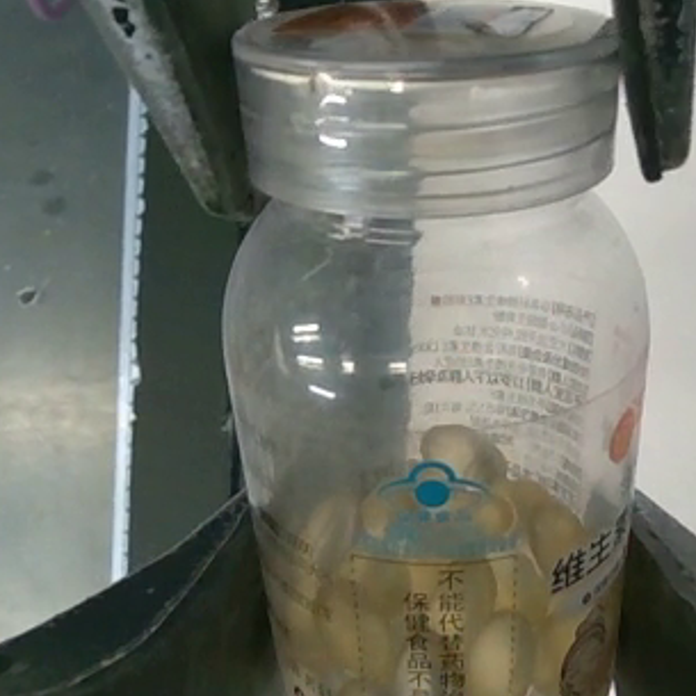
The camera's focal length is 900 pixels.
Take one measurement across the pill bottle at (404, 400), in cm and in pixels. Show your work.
Physical size ≈ 4.9 cm
Edges: (233, 400), (640, 400)
Apparent size = 640 − 233 = 407 px
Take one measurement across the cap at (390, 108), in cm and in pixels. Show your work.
Physical size ≈ 3.7 cm
Edges: (243, 108), (617, 108)
Apparent size = 617 − 243 = 374 px
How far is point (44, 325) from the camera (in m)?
0.479
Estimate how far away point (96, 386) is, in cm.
46.8
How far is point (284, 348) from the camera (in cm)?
9.5
